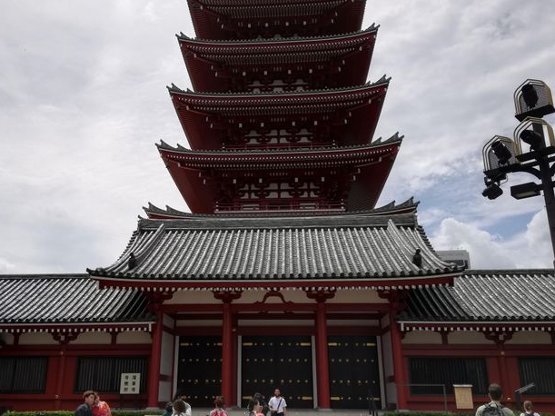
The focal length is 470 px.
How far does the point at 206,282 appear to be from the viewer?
16.2m

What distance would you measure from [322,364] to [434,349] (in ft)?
14.5

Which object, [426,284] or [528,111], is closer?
[528,111]

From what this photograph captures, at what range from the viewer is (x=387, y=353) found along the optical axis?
1792 centimetres

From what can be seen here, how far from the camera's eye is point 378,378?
1833 cm

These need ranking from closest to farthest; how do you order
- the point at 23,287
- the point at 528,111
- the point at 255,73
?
the point at 528,111, the point at 23,287, the point at 255,73

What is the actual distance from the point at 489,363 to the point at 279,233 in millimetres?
9605

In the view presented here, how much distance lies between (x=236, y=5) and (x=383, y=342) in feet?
66.1

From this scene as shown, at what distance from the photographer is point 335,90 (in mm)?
24348

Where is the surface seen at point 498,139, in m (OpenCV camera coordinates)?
(3.42, -1.06, 7.56)

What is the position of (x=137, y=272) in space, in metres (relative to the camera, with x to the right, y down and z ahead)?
(-5.13, 2.35, 17.01)

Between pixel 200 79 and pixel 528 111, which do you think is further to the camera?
pixel 200 79

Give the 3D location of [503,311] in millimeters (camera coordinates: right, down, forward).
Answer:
(8282, 3792, 17785)

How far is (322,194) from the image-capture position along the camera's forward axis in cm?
2497

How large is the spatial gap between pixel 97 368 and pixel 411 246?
13442 millimetres

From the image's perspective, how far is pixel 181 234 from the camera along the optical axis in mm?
21589

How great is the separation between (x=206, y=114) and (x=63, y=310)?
1277cm

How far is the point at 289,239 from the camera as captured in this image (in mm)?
20651

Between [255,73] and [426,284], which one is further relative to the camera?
[255,73]

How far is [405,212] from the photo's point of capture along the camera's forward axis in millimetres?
23316

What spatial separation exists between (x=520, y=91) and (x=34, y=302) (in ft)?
63.9

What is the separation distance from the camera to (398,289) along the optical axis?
17.1 m

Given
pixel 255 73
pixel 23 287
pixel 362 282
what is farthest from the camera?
pixel 255 73
